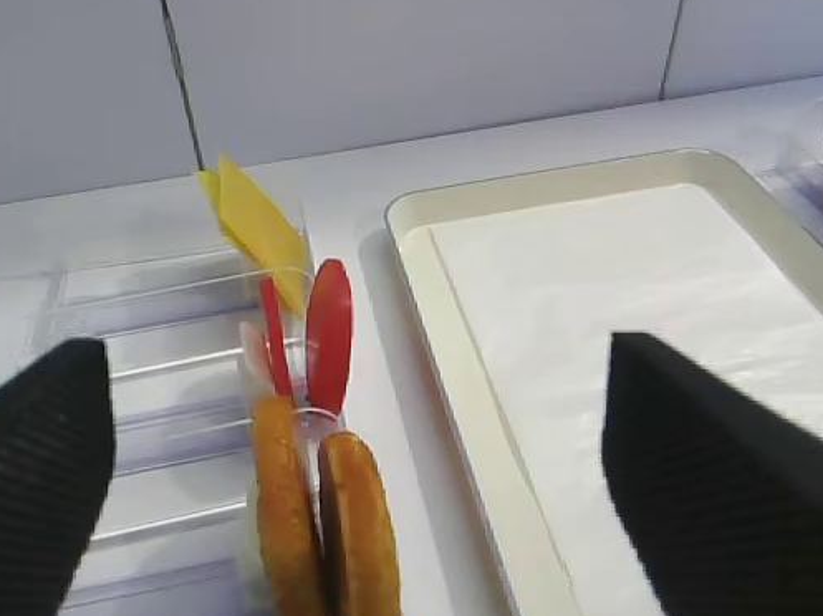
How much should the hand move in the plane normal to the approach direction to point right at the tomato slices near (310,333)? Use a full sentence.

It's 2 centimeters to the left and 16 centimeters down in the gripper's frame.

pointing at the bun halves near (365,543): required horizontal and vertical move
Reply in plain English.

0 centimeters to the right and 14 centimeters down to line up with the bun halves near (365,543).

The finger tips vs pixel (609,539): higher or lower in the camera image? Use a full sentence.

In the camera image, the finger tips appear higher than pixel (609,539).

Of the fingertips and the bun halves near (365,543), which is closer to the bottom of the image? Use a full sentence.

The bun halves near (365,543) is closer to the bottom edge than the fingertips.

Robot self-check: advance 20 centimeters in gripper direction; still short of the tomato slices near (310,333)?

yep

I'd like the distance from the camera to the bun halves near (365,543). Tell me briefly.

The depth is 29 centimeters.

